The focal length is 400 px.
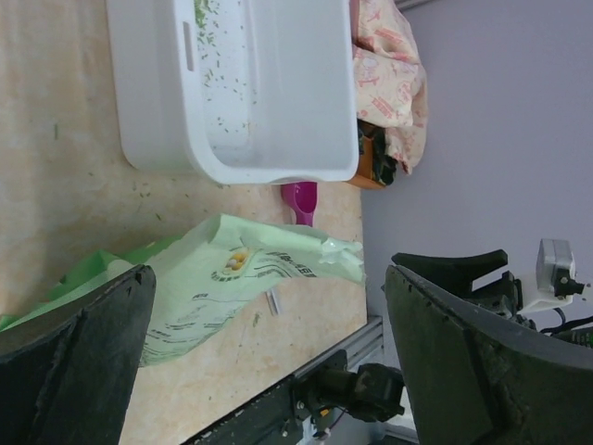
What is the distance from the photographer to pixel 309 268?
0.371 meters

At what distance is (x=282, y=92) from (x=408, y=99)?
0.253m

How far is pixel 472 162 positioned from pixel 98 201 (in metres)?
0.764

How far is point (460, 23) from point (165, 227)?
0.777 metres

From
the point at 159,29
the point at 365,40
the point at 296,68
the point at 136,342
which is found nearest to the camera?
the point at 136,342

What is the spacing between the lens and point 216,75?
536mm

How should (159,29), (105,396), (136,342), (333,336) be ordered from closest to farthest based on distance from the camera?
(105,396), (136,342), (159,29), (333,336)

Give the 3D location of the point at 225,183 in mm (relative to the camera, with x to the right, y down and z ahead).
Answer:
(-61, -33, 337)

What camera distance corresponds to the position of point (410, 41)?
781mm

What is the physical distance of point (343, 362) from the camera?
811mm

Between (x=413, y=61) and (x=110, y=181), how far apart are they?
0.605 metres

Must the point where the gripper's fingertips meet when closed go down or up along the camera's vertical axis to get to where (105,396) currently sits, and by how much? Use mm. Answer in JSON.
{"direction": "down", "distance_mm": 27}

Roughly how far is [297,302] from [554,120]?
608 mm

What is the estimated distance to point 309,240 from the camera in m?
0.288

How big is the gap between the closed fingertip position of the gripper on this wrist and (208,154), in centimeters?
19.7

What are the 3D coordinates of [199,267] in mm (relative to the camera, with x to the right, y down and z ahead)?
(-64, 29, 259)

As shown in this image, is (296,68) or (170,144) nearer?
(170,144)

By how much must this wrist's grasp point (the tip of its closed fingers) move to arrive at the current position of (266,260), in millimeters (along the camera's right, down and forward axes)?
(-16, 14, 195)

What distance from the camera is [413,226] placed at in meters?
0.955

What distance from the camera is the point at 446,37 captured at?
0.889 metres

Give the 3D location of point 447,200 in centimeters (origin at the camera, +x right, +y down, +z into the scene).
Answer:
(33.2, -4.8, 91.3)

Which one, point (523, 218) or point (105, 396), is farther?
point (523, 218)

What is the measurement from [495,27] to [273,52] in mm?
519

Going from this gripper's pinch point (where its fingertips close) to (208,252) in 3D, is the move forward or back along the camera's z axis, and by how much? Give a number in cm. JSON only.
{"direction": "forward", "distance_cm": 9.8}

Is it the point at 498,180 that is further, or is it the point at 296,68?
the point at 498,180

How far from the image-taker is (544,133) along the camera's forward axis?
81.2 centimetres

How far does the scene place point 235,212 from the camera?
569mm
